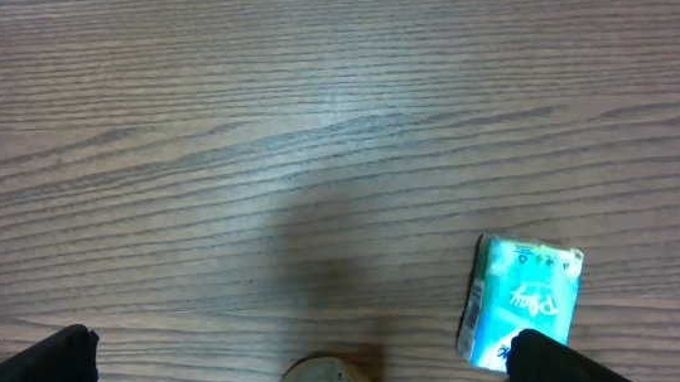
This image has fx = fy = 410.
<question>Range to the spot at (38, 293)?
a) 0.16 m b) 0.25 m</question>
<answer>b</answer>
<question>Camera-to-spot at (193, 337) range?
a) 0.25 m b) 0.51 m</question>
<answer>a</answer>
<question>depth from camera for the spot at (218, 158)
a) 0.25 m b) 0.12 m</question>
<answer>a</answer>
